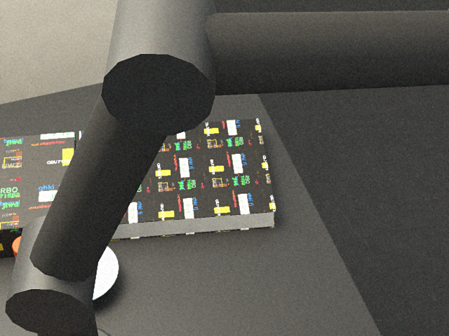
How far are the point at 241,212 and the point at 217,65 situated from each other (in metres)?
0.46

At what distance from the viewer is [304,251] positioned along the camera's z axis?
103.0 centimetres

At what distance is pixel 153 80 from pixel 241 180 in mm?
510

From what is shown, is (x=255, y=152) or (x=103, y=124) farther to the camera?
(x=255, y=152)

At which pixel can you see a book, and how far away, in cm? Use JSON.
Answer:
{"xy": [203, 184], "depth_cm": 105.8}

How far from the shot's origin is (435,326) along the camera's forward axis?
1838 millimetres

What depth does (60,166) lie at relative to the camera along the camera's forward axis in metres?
1.04

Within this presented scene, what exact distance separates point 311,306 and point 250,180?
0.17 meters

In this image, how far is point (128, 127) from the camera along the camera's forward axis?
1.944 feet

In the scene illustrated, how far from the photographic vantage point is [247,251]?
3.378 feet

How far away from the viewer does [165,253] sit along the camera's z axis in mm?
1028

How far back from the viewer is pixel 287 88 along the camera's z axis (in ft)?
2.03

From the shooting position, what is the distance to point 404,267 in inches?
76.18

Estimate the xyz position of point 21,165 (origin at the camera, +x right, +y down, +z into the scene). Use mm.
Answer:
(-232, -3, 1046)

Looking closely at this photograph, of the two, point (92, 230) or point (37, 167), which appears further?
point (37, 167)

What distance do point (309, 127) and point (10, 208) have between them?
1295 millimetres

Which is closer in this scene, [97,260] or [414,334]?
[97,260]

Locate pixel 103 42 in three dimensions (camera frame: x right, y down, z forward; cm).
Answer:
(-18.4, -19.1, 139.0)
